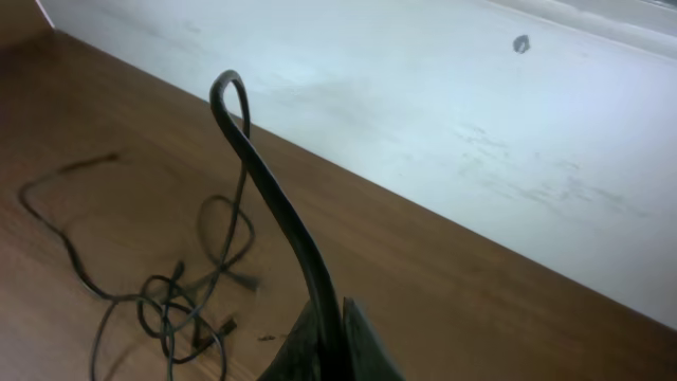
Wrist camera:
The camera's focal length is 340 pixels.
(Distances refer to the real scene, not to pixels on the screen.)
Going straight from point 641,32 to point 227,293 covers 58.4cm.
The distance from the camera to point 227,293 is 51.7cm.
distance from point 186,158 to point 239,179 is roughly 11.9cm
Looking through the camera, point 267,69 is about 60.7cm away.
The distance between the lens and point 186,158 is 67.1cm.
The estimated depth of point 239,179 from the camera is 65.1cm.
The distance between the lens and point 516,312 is 54.1cm.
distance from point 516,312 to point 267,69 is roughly 58.1cm
